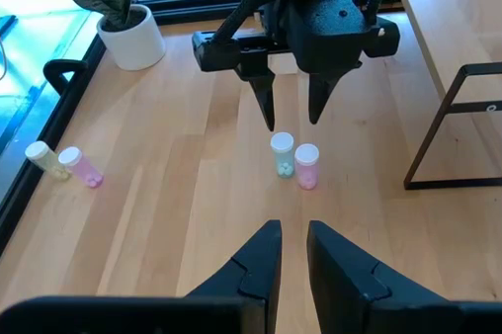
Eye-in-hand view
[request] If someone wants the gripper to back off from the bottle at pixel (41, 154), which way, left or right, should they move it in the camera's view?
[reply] Right
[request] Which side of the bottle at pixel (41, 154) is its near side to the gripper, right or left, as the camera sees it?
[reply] Right
